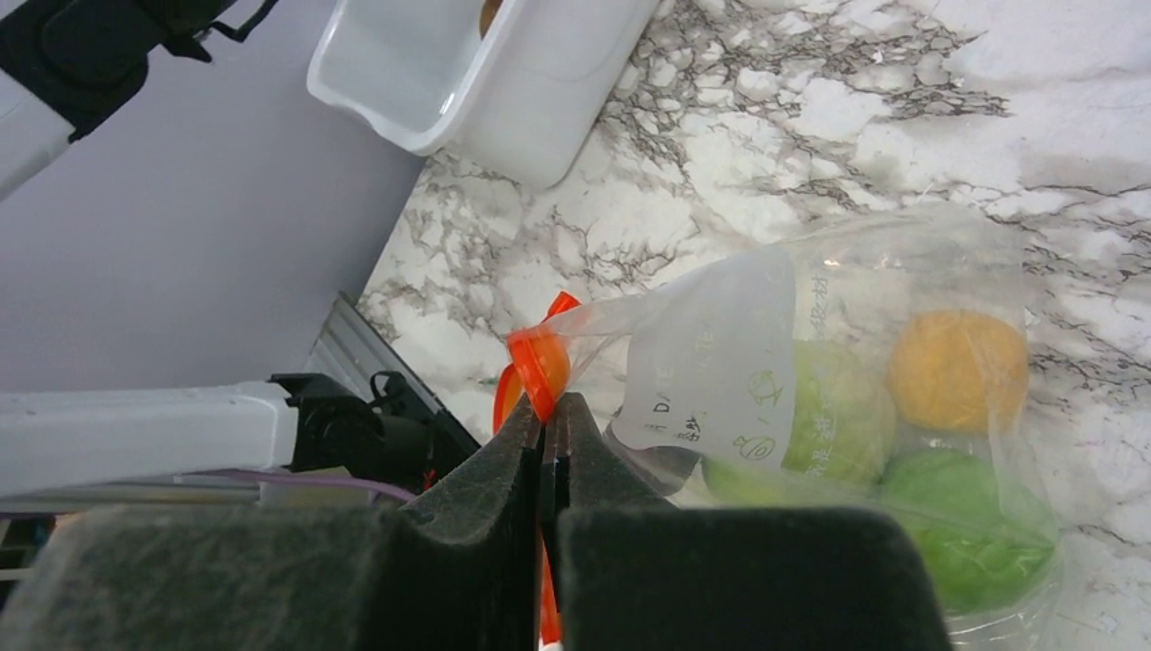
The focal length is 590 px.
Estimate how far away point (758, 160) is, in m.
0.416
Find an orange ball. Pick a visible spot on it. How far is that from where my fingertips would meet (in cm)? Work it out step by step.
Where the fingertips would meet: at (552, 402), depth ≈ 14.9 cm
Orange ball: at (957, 369), depth ≈ 27.9 cm
Forward = object depth - fingertip depth = 27.9 - 14.9 = 13.0 cm
Right of the fingertips ≈ 18.8 cm
Down from the fingertips ≈ 0.1 cm
Total distance = sqrt(forward^2 + right^2 + down^2) = sqrt(13.0^2 + 18.8^2 + 0.1^2) = 22.9 cm
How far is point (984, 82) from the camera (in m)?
0.334
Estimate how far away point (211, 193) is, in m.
0.619
